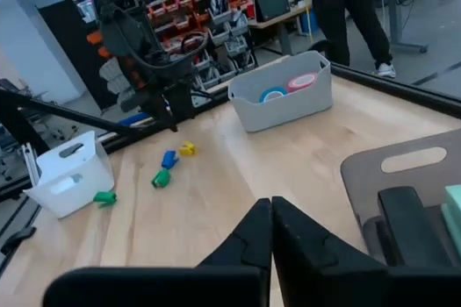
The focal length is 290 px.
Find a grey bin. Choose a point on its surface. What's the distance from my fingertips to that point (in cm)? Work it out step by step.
Where the fingertips would meet: pixel (269, 208), depth ≈ 10.9 cm
Grey bin: pixel (261, 115), depth ≈ 53.5 cm
Ahead = object depth − fingertip depth = 53.5 − 10.9 = 42.6 cm
Right of the fingertips ≈ 2.6 cm
Down from the fingertips ≈ -10.3 cm
Total distance = √(ahead² + right² + down²) = √(42.6² + 2.6² + (-10.3)²) = 43.9 cm
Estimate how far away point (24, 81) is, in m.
4.474
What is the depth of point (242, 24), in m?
2.205
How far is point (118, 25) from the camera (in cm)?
45.0
